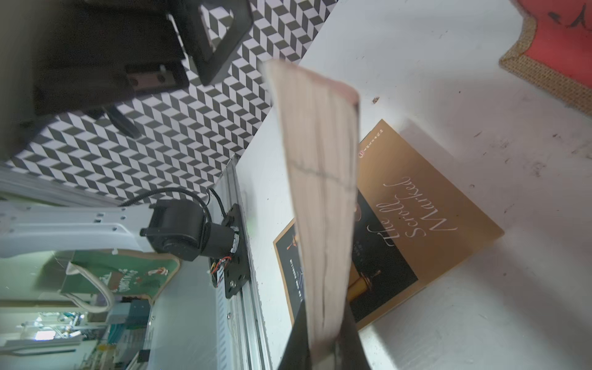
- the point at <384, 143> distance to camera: 197mm.
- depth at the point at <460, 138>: 191mm.
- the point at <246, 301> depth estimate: 333mm.
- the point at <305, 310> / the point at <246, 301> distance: 297mm.
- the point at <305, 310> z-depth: 81mm.
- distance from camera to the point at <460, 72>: 213mm.
